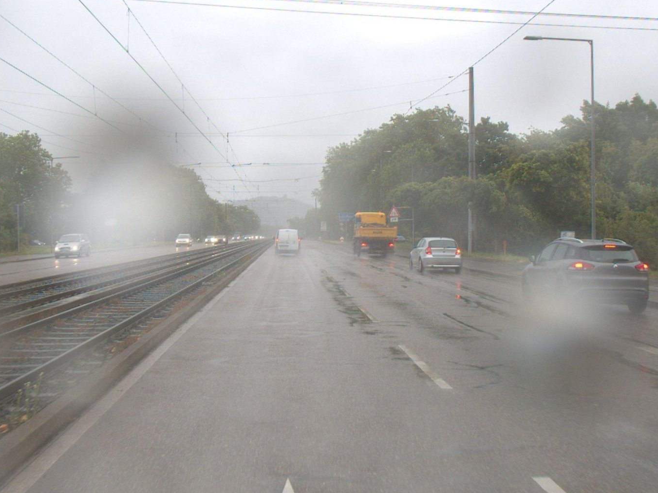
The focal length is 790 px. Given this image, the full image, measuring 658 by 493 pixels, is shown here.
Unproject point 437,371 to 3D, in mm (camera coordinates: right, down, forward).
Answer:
(1237, 1361, 9098)

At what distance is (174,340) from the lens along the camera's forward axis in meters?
11.1

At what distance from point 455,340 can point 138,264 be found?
32639 millimetres

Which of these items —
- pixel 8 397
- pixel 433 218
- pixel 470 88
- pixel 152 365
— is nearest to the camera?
pixel 8 397

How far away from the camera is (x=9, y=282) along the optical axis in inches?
1056

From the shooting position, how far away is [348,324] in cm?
1336

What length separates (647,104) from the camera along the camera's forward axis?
216 ft

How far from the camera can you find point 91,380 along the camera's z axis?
28.2 feet

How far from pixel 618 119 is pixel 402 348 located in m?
62.5

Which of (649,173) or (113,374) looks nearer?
(113,374)

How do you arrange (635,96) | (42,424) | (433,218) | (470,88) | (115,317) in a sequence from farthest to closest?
(635,96) → (433,218) → (470,88) → (115,317) → (42,424)

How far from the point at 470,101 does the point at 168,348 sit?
42808mm

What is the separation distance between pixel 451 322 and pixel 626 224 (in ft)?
81.7

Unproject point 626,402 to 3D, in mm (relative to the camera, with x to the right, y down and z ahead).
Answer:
(2768, 1386, 7442)

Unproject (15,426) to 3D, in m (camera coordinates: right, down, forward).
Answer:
(-2.63, 1.44, 6.57)

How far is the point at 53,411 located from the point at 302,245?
46.5 meters

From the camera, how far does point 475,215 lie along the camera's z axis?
50.3 m

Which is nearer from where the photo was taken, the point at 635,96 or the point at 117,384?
the point at 117,384

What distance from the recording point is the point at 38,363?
10.4 metres

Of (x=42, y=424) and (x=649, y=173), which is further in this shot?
(x=649, y=173)

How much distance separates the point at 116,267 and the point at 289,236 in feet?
55.4

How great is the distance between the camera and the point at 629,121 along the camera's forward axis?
223ft

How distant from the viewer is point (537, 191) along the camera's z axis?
115ft
